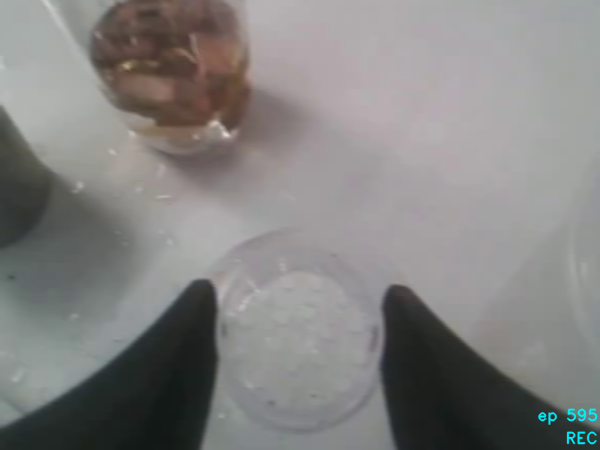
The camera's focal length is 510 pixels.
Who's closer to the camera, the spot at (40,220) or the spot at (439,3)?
The spot at (40,220).
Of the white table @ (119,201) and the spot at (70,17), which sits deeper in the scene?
The farther one is the white table @ (119,201).
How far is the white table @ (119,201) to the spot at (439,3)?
About 23.7 cm.
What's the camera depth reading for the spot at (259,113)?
The depth is 29.6 cm.
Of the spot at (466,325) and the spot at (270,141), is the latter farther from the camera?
yes
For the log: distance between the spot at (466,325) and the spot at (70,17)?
About 21.2 cm apart.
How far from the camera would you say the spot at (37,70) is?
About 31.5 cm.
